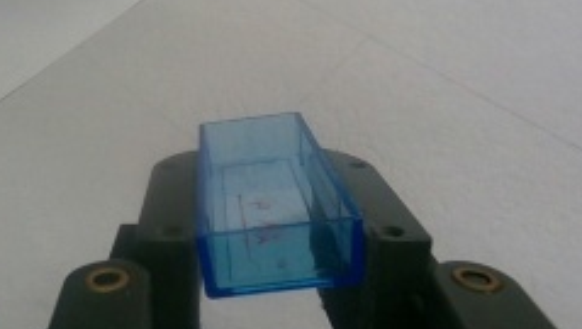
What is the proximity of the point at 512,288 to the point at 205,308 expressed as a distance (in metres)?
0.123

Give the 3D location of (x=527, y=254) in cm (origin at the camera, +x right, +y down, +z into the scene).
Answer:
(7.8, 3.0, 19.2)

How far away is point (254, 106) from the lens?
224 mm

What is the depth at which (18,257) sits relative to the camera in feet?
0.607

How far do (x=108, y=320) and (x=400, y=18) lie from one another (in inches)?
8.70

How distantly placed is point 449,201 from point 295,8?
4.57 inches

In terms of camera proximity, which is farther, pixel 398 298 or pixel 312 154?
pixel 312 154

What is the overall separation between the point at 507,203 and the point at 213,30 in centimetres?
14.4

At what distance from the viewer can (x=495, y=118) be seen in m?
0.222

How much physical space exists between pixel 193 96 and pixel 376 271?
165mm

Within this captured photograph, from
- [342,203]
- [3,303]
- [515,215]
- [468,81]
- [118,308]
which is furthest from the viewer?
[468,81]

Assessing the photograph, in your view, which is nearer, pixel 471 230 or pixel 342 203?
pixel 342 203

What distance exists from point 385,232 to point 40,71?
0.209m

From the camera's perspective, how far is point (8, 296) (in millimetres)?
177

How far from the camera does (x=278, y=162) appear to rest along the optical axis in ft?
0.340

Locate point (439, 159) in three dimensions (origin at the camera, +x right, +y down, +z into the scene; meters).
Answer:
(0.055, -0.002, 0.211)

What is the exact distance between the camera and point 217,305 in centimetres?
17.9

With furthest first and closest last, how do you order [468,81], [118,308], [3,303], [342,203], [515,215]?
1. [468,81]
2. [515,215]
3. [3,303]
4. [342,203]
5. [118,308]

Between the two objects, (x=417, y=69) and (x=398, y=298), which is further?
(x=417, y=69)

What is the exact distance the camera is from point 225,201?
8.8 centimetres

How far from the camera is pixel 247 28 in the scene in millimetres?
248

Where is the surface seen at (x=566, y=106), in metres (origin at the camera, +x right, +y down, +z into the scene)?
(0.106, -0.023, 0.225)

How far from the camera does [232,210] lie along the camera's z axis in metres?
0.085
